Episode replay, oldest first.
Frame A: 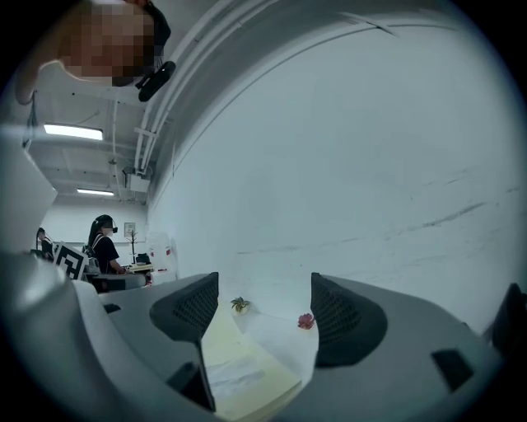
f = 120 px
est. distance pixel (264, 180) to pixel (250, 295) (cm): 54.8
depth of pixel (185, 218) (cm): 106.3
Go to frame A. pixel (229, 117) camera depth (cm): 75.4
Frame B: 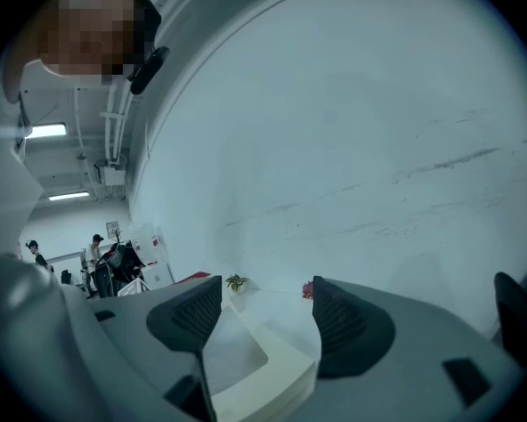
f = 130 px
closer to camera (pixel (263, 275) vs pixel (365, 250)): pixel (365, 250)
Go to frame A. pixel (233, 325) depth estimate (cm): 38.8
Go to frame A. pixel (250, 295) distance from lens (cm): 53.6
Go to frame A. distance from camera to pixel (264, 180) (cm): 53.1
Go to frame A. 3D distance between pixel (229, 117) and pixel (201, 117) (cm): 68.4
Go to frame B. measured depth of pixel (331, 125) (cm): 30.6
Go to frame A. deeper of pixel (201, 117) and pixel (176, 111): pixel (176, 111)
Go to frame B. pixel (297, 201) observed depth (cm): 39.1
